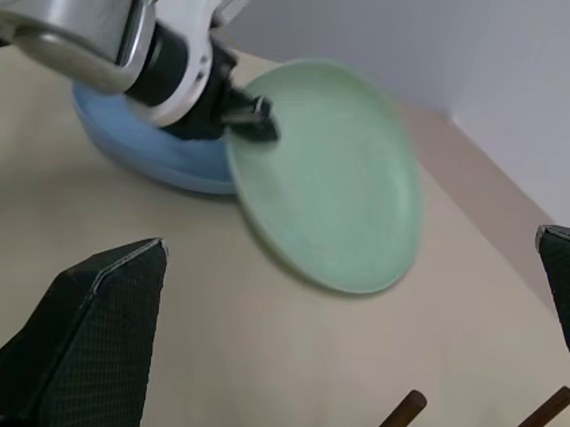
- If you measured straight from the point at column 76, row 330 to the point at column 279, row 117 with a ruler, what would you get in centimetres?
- 34.9 centimetres
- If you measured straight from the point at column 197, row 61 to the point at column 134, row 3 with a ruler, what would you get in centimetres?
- 4.7 centimetres
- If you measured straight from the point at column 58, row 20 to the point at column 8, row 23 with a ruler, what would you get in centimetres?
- 2.1 centimetres
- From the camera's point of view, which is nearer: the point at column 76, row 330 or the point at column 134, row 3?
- The point at column 76, row 330
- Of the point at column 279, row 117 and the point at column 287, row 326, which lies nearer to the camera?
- The point at column 287, row 326
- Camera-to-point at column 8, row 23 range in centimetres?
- 23.6 centimetres
